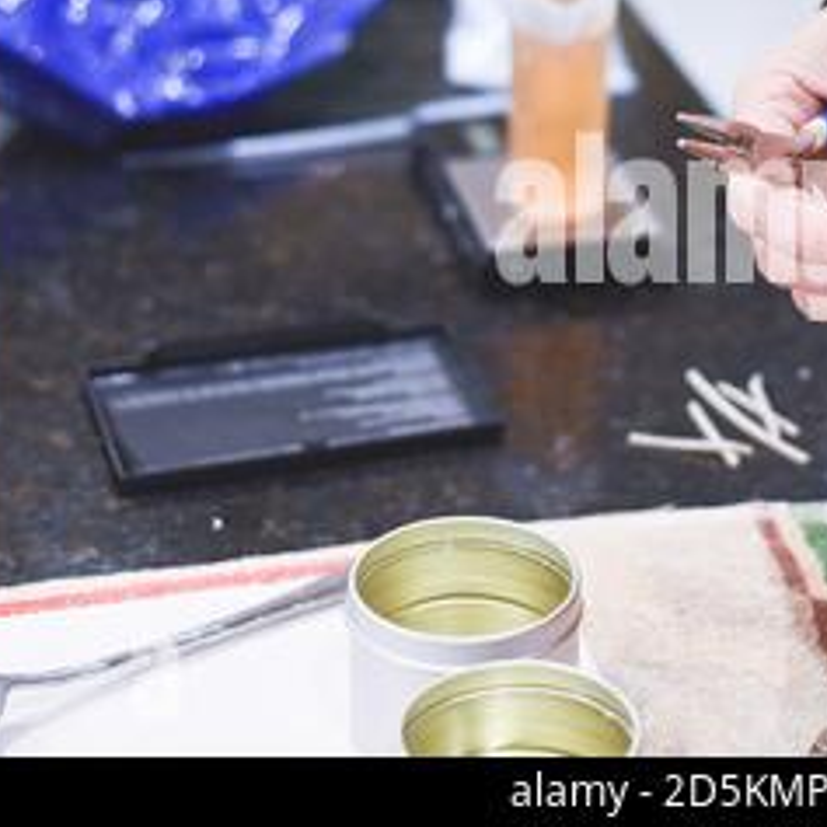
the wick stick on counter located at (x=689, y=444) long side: 5cm
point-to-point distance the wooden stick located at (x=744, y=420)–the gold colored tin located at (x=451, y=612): 25cm
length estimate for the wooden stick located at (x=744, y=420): 6cm
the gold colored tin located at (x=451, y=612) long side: 7cm
